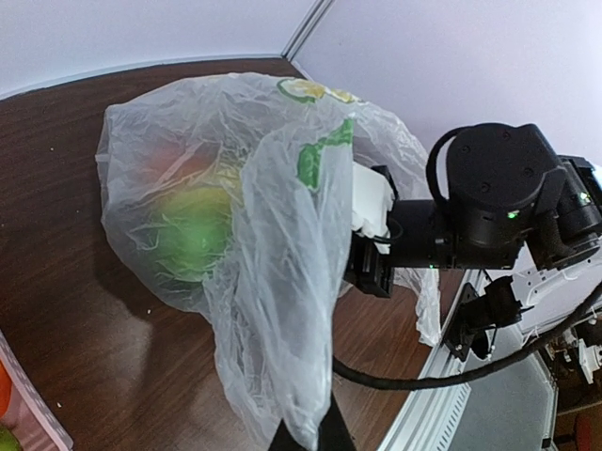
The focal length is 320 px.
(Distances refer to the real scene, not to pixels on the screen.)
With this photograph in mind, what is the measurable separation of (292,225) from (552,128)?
0.688 m

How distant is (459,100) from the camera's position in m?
0.600

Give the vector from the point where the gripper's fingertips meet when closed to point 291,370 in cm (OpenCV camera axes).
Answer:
(-0.6, -1.8, -1.7)

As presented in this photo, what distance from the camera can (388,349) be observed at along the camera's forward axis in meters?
0.443

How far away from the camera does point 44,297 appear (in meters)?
0.236

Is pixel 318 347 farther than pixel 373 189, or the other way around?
pixel 373 189

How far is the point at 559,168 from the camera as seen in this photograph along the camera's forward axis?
13.1 centimetres

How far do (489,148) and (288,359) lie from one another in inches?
5.91

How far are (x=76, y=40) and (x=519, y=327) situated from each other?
1137 millimetres

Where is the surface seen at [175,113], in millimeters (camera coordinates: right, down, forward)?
(-106, -96, 223)

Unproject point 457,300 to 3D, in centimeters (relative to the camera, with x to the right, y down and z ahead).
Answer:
(31.0, 13.6, 60.4)

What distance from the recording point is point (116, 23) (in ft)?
1.182

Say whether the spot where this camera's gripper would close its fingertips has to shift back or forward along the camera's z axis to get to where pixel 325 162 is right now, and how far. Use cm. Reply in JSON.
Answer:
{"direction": "forward", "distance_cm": 2.3}

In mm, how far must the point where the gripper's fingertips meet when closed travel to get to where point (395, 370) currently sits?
390

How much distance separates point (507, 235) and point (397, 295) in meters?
0.364

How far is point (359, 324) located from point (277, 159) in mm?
368

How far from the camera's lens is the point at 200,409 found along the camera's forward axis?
273 mm

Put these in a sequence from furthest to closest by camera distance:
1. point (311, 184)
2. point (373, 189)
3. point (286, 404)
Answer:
point (373, 189) > point (311, 184) > point (286, 404)

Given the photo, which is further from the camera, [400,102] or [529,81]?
[400,102]

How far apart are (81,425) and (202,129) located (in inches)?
11.14

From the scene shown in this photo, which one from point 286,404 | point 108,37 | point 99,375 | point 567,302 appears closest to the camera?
point 286,404

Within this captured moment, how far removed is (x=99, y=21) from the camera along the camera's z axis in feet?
1.095

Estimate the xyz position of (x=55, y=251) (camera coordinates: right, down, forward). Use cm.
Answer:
(-26.9, 1.7, 26.2)

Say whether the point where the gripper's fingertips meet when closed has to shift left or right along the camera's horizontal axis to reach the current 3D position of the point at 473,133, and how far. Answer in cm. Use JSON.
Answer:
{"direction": "right", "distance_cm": 9.2}

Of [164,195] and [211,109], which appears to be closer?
[211,109]

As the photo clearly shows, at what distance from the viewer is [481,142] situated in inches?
6.05

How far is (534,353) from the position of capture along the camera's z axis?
0.706m
